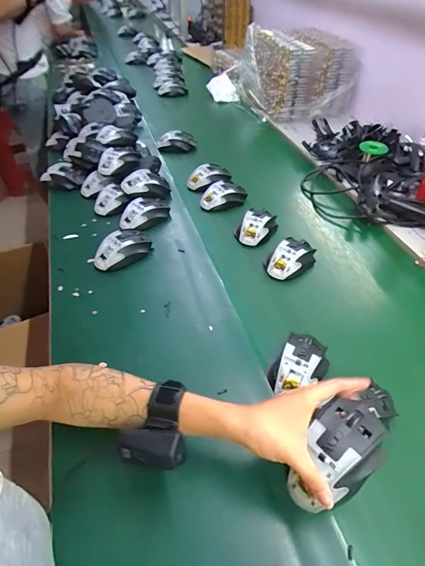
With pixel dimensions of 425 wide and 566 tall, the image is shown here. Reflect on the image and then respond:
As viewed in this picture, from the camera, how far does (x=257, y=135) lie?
134.6 cm

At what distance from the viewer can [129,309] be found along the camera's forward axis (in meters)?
0.601

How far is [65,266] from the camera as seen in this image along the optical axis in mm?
672

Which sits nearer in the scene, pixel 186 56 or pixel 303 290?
pixel 303 290

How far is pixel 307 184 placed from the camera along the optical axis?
91.1cm

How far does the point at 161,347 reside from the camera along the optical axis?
0.560 m

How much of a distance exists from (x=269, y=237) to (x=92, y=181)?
1.475 ft

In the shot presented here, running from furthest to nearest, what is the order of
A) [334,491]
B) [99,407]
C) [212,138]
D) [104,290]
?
[212,138]
[104,290]
[99,407]
[334,491]

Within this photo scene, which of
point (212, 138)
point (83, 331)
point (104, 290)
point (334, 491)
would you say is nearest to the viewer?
point (334, 491)

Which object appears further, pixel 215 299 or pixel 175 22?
pixel 175 22

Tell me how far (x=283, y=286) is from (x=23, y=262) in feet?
3.318

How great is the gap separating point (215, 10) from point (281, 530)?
78.63 inches

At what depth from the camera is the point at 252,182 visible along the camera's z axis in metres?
1.566

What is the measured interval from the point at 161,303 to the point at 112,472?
269 mm

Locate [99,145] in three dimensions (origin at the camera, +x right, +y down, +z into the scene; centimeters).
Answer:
(-28.2, -34.4, 88.2)

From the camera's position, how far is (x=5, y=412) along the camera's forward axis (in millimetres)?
338

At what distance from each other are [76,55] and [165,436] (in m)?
1.906

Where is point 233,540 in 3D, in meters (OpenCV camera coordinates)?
(0.024, 0.284, 0.387)

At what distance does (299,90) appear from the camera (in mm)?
1112

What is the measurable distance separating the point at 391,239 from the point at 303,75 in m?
0.637

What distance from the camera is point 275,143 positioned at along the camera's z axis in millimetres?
1335

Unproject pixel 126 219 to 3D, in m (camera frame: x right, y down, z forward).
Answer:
(-0.183, -0.135, 0.753)

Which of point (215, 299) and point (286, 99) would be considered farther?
point (286, 99)
